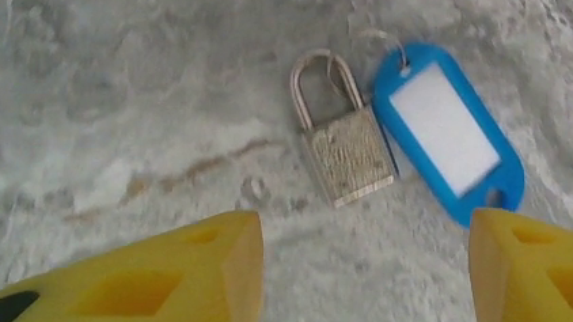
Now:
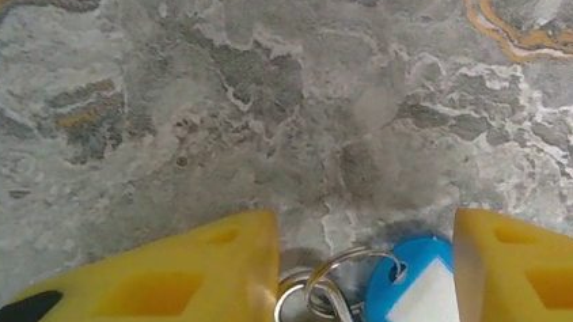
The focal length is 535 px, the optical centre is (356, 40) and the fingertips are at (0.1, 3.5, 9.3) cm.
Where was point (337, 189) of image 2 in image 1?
out of view
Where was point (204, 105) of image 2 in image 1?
out of view
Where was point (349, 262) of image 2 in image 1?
[366, 58]
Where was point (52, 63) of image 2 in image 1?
out of view
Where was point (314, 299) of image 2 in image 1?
[332, 76]
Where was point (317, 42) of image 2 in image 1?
out of view
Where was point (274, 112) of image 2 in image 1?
out of view
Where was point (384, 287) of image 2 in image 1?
[391, 75]
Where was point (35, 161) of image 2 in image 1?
out of view
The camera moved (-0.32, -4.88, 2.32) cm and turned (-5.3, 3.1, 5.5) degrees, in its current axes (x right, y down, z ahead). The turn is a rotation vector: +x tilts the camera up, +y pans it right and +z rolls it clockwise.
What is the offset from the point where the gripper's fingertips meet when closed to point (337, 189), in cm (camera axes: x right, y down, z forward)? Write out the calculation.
Same point in image 1: out of view, so can't triangulate
Depth ≈ 9.7 cm
Right of the camera = (x − centre x) × depth ÷ focal length = (337 − 356) × 9.7 ÷ 535 = -0.3 cm
Down from the camera = (y − centre y) × depth ÷ focal length = (189 − 40) × 9.7 ÷ 535 = 2.7 cm
From the fingertips = (right, down, depth) − fingertips = (-0.3, 2.7, 9.7) − (0.1, 3.5, 9.3) = (-0.4, -0.8, 0.4) cm
Would closing now pinch that exact spot? maybe
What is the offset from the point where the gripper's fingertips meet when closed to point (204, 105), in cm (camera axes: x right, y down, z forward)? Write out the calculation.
Same point in image 1: out of view, so can't triangulate
Depth ≈ 9.0 cm
Right of the camera = (x − centre x) × depth ÷ focal length = (204 − 356) × 9.0 ÷ 535 = -2.6 cm
Down from the camera = (y − centre y) × depth ÷ focal length = (105 − 40) × 9.0 ÷ 535 = 1.1 cm
From the fingertips = (right, down, depth) − fingertips = (-2.6, 1.1, 9.0) − (0.1, 3.5, 9.3) = (-2.7, -2.4, -0.3) cm
Would closing now pinch that exact spot? no
